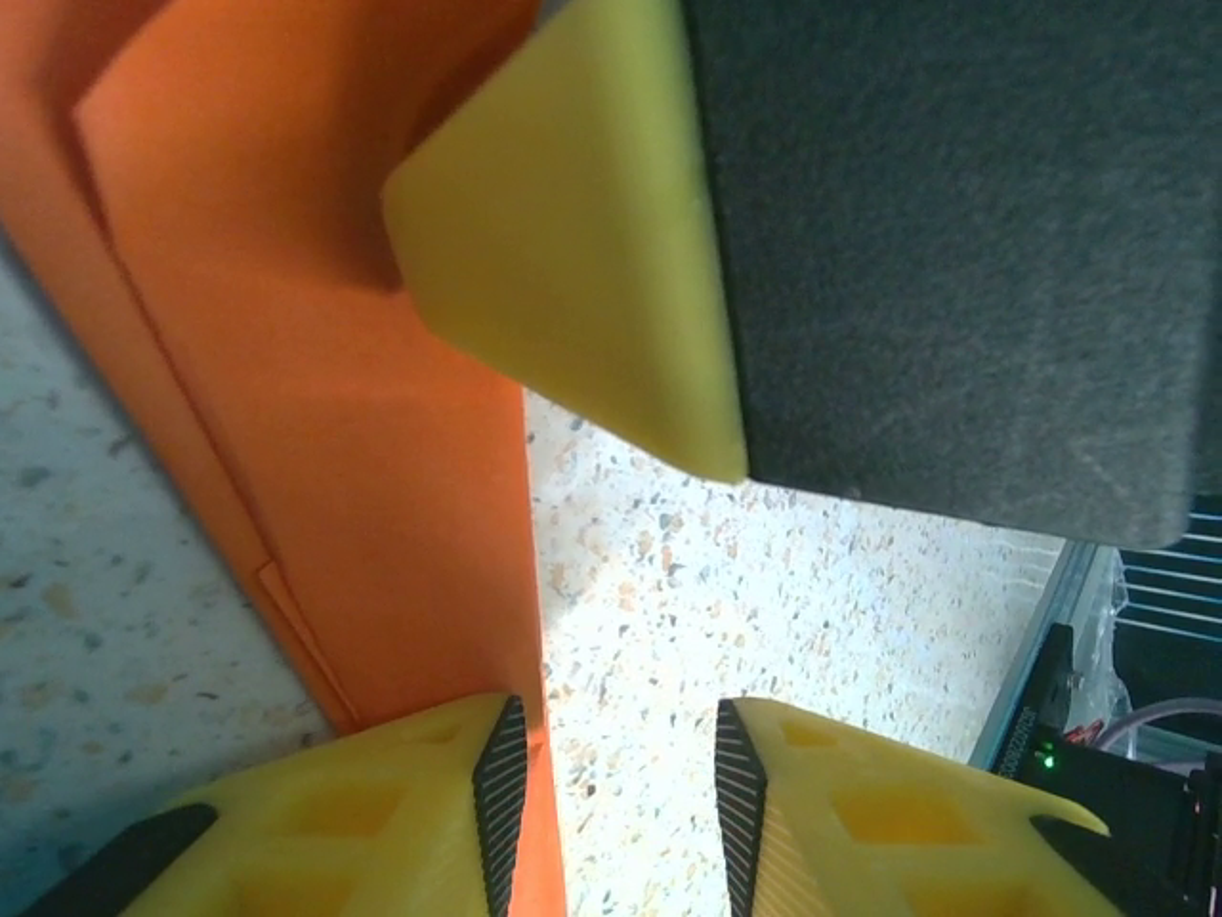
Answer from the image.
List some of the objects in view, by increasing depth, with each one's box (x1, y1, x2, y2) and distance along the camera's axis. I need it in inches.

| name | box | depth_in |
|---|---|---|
| yellow and black block | [384, 0, 1222, 546] | 1.8 |
| orange paper envelope | [0, 0, 563, 917] | 2.6 |
| clear plastic bag | [1065, 552, 1136, 757] | 23.1 |

